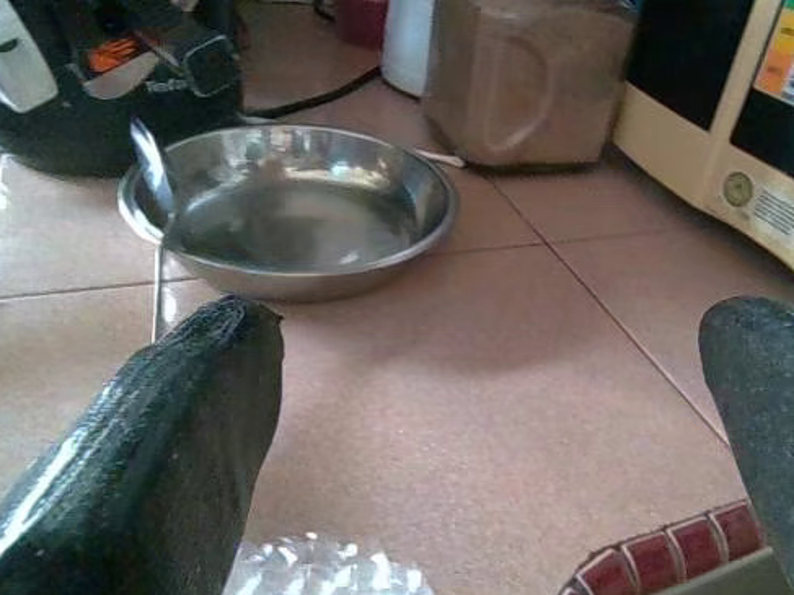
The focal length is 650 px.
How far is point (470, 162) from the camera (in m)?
0.450
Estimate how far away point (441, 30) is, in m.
0.436
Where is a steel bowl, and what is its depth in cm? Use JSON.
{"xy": [302, 214], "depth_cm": 35.5}
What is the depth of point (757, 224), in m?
0.353
